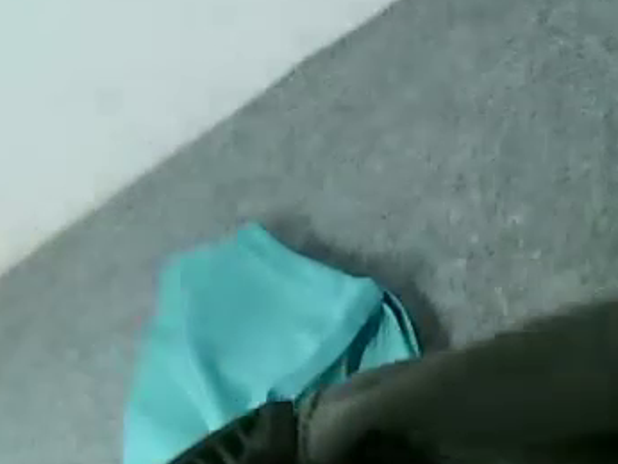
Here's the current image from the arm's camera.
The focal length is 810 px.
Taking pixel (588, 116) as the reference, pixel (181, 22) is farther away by 0.108 m.
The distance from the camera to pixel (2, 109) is 0.491 m.
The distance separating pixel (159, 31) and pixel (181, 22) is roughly 0.013 m.
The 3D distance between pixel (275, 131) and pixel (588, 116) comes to 0.181 m.
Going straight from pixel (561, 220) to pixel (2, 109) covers 0.329 m.
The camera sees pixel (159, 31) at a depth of 0.468 m.
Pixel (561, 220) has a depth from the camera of 0.346 m.
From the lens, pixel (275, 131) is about 0.470 m away.
